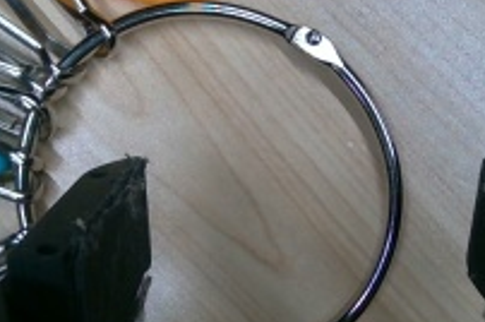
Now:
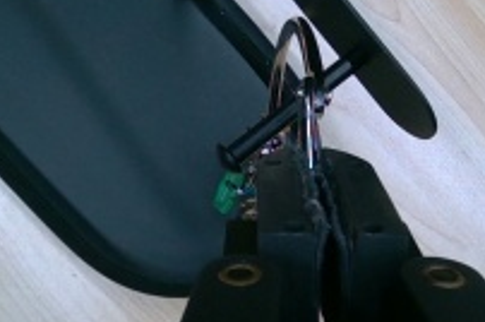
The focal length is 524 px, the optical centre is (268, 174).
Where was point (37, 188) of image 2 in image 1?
out of view
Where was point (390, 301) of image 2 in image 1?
on the gripper
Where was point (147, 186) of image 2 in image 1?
out of view
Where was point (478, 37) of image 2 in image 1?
out of view
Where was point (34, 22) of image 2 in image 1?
out of view
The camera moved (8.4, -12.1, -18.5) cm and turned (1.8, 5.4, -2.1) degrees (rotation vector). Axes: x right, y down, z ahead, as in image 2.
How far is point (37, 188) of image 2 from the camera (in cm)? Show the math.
Same point in image 1: out of view, so can't triangulate
Depth by eye ≈ 30.2 cm
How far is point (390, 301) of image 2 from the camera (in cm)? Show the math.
Same point in image 1: it moves with the camera, so can't triangulate
Depth by eye ≈ 8.1 cm
